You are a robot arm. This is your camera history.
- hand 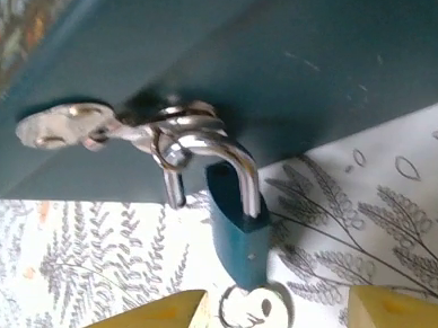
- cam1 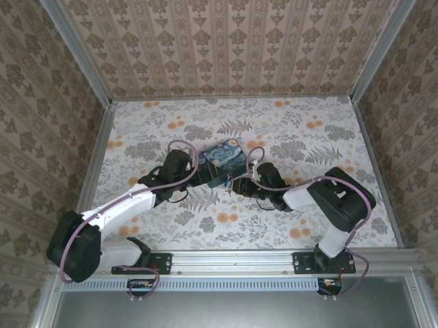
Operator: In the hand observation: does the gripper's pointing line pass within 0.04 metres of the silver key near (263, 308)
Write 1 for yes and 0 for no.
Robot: 1
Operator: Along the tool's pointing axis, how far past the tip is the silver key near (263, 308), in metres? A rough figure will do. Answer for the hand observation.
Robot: 0.02 metres.
